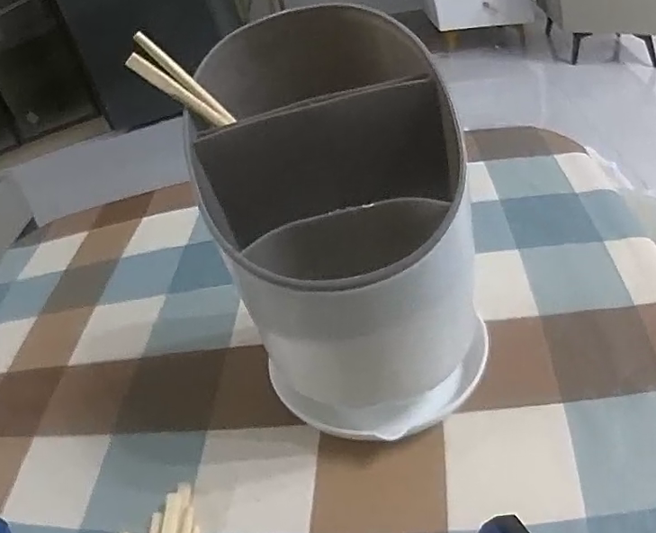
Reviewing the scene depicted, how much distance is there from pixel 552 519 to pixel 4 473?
0.308 meters

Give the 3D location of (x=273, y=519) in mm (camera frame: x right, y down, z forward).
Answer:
(-23, 114, 233)

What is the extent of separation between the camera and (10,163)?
1.911 meters

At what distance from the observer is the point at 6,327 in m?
0.411

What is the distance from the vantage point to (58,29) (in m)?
1.667

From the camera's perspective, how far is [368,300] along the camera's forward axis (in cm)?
19.7

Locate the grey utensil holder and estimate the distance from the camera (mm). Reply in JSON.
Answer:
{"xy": [342, 236], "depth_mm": 213}

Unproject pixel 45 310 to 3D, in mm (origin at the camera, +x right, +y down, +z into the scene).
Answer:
(-232, 31, 416)

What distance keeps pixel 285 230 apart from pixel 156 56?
9.4 cm

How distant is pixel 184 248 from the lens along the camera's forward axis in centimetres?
43.6

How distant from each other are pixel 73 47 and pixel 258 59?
5.973 ft

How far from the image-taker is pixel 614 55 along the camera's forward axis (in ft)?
5.216

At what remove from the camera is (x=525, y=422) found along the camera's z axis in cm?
24.9

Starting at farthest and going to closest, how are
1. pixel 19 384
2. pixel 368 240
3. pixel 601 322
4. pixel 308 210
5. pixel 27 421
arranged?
pixel 19 384
pixel 27 421
pixel 601 322
pixel 308 210
pixel 368 240

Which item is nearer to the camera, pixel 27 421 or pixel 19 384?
pixel 27 421

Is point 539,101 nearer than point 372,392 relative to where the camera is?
No

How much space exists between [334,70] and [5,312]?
362 mm

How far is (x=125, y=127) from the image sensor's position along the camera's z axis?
5.959 ft
